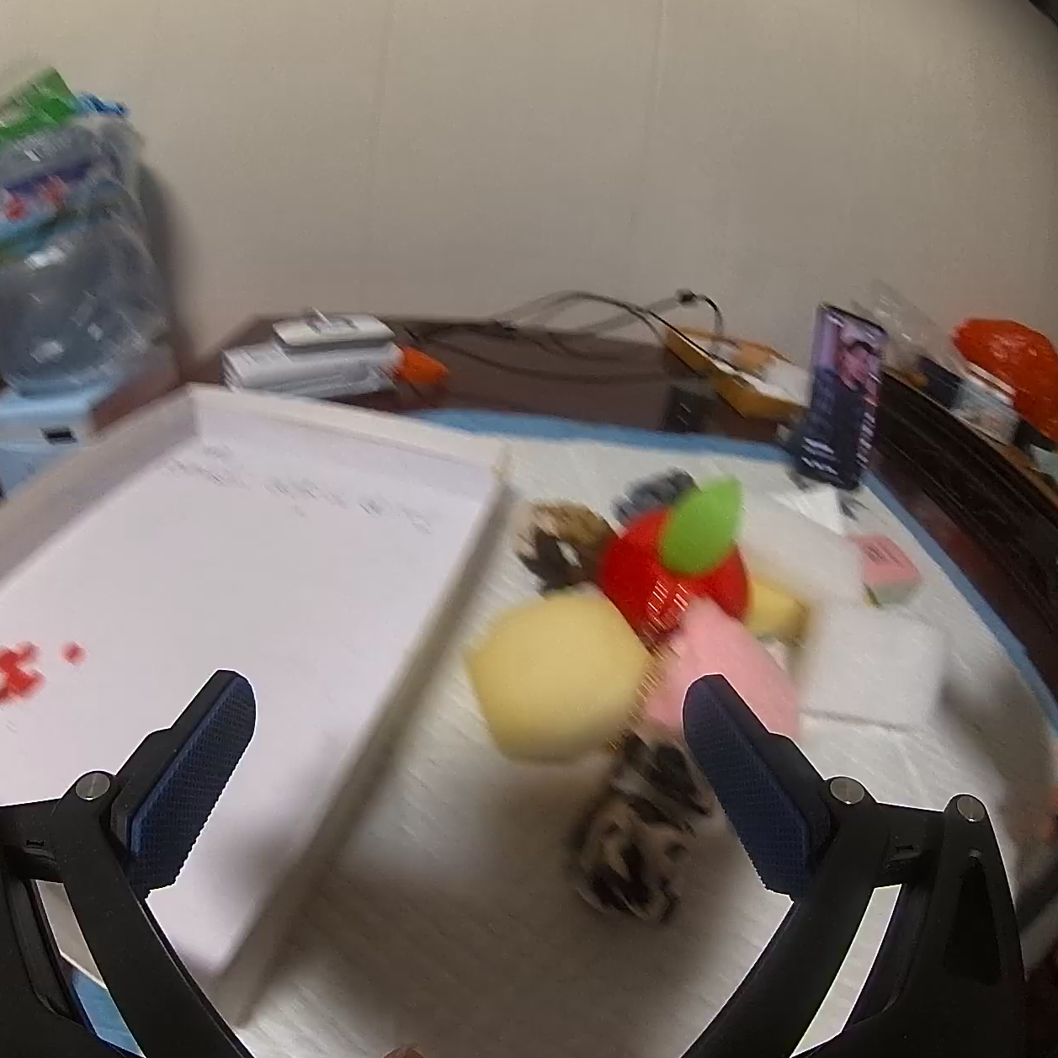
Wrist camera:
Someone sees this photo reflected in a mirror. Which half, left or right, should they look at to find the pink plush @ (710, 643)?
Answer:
Left.
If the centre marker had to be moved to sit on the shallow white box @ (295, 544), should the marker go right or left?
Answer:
Left.
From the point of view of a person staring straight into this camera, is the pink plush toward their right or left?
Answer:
Left.
